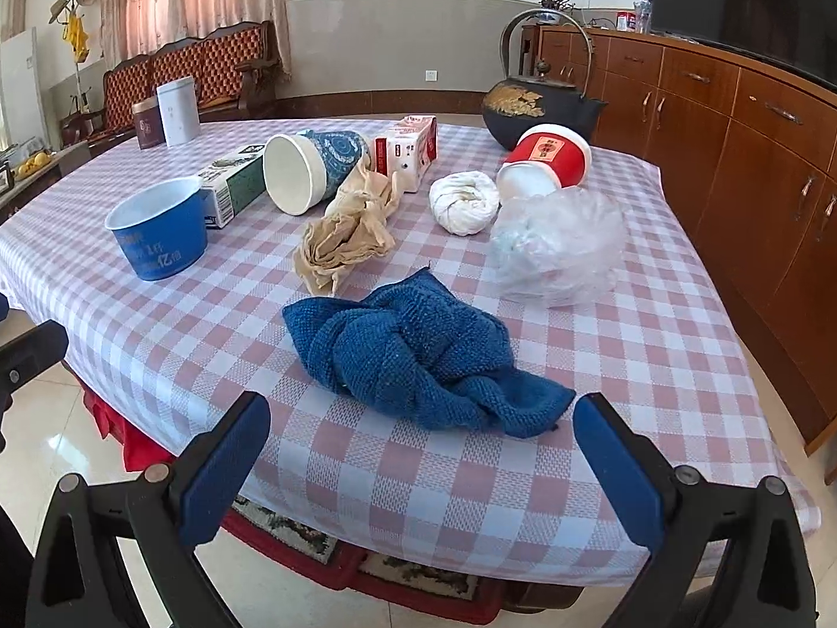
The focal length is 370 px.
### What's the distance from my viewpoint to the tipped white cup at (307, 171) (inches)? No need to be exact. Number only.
10

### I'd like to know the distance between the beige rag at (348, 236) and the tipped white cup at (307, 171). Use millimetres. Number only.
100

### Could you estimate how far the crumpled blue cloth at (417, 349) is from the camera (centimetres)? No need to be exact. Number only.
13

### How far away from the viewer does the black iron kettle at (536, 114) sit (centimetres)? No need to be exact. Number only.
36

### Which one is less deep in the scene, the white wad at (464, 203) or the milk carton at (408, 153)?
white wad

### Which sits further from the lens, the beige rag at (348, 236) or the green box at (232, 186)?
green box

